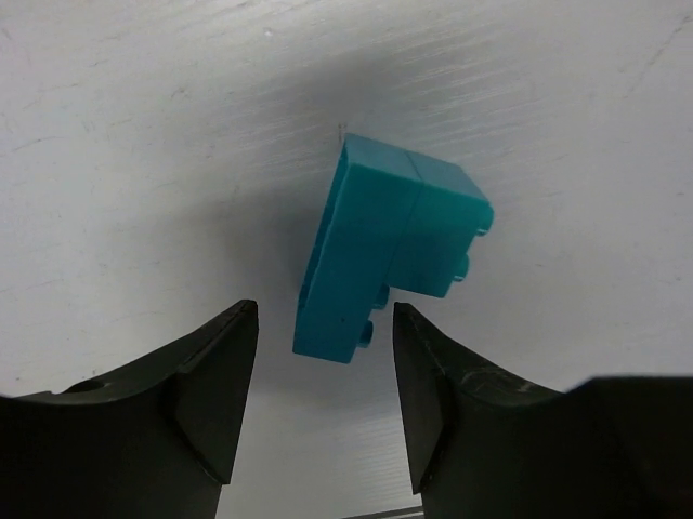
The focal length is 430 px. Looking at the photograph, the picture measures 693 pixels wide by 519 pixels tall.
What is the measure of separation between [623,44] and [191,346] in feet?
0.468

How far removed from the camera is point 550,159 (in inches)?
5.32

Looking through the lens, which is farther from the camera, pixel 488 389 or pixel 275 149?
pixel 275 149

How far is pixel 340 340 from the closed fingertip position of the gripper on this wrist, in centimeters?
2.0

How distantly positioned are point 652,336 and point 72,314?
0.760ft

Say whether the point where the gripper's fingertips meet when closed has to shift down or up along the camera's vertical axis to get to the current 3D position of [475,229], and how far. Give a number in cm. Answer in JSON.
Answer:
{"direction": "up", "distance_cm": 2.6}

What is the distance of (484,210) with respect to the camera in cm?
11.2

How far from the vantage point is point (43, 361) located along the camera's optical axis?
0.175m

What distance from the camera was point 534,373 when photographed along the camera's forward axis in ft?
0.594

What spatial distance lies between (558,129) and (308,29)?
0.081m

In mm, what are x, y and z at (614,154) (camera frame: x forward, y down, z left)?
(135, -35, -88)

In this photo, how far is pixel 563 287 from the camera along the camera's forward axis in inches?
6.27

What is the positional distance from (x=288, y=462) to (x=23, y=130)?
0.176 m

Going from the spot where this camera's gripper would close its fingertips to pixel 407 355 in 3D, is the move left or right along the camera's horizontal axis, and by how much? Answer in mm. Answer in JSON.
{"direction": "right", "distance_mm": 23}

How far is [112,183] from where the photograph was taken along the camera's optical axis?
0.451ft

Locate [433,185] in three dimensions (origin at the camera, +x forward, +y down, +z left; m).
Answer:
(0.108, -0.020, -0.024)

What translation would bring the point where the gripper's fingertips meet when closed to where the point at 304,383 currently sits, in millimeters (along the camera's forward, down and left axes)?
(33, 35, 9)

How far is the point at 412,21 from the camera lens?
116 mm

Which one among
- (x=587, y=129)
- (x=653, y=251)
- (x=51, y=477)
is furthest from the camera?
(x=653, y=251)

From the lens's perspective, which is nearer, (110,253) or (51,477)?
(51,477)

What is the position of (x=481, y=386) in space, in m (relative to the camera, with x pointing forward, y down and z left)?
(0.075, 0.022, -0.025)

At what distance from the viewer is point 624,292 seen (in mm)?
161

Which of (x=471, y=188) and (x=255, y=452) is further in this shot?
(x=255, y=452)

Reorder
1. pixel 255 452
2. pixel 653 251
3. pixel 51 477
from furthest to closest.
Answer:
pixel 255 452 > pixel 653 251 > pixel 51 477

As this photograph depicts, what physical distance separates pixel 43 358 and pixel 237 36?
0.150 metres

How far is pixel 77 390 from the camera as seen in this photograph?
0.073 metres
